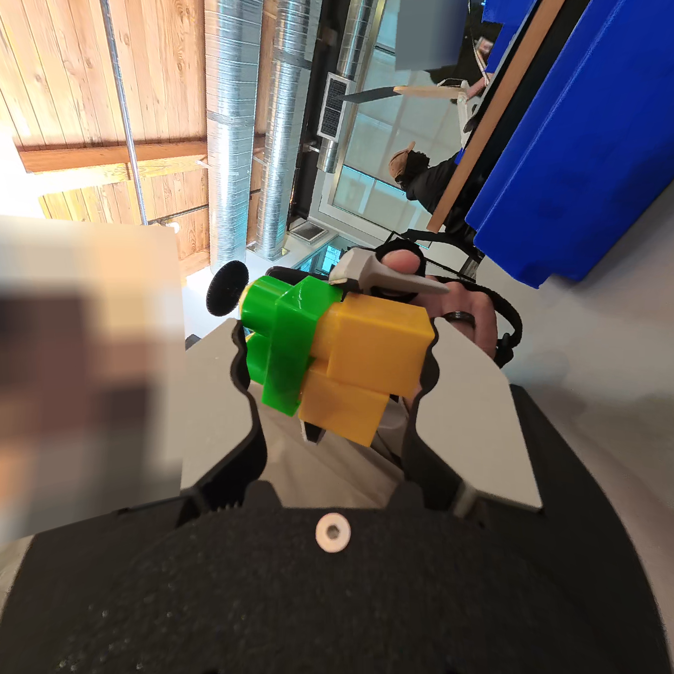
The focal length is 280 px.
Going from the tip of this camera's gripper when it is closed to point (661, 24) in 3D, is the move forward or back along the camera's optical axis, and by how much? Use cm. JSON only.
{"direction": "forward", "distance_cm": 3.2}

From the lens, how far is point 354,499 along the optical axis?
39.4 centimetres

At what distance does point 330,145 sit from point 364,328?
193.80 inches

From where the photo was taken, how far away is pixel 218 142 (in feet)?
8.335

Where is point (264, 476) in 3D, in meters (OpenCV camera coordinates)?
(-0.101, 0.194, 0.393)

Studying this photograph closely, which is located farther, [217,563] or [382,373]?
[382,373]

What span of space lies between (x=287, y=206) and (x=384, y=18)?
9.321ft

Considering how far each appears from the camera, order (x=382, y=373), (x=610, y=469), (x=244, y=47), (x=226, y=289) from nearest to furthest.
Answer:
(x=382, y=373)
(x=610, y=469)
(x=226, y=289)
(x=244, y=47)

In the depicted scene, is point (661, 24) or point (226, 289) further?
point (226, 289)

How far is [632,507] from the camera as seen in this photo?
0.431ft

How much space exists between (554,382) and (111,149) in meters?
3.219

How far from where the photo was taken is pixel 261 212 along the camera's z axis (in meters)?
3.681

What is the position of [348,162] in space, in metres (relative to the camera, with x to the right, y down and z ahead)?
(0.205, -3.057, 4.940)

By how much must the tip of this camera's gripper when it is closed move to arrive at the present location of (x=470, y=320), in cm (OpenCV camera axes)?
(8.8, -0.1, 4.2)

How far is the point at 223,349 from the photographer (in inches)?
3.94

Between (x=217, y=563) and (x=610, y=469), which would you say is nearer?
(x=217, y=563)

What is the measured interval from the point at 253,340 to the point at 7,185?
2.246 metres

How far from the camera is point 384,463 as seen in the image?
0.467 m

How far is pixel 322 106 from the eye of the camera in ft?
12.585

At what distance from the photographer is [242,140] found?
2.650 meters

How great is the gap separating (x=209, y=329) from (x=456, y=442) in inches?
156.33

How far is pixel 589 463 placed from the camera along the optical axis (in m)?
0.162

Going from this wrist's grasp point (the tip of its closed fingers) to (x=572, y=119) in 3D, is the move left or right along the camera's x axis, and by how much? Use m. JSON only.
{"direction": "right", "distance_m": 0.171}

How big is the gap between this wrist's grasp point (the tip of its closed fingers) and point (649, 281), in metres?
0.211

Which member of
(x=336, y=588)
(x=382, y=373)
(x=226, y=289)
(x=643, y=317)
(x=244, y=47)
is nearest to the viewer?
(x=336, y=588)

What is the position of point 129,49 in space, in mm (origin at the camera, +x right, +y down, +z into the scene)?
(-1544, -2135, 2099)
